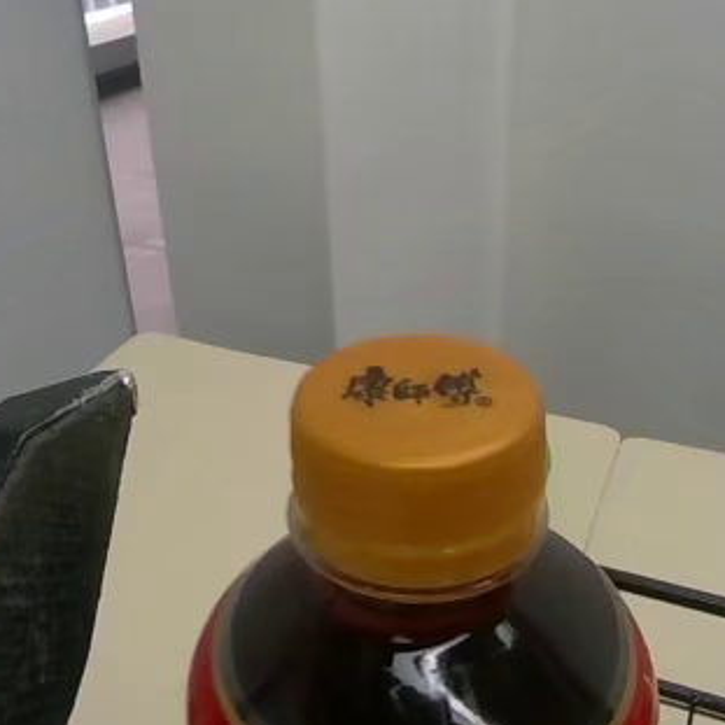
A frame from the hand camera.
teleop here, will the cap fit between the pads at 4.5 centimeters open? yep
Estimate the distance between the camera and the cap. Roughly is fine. 8 centimeters
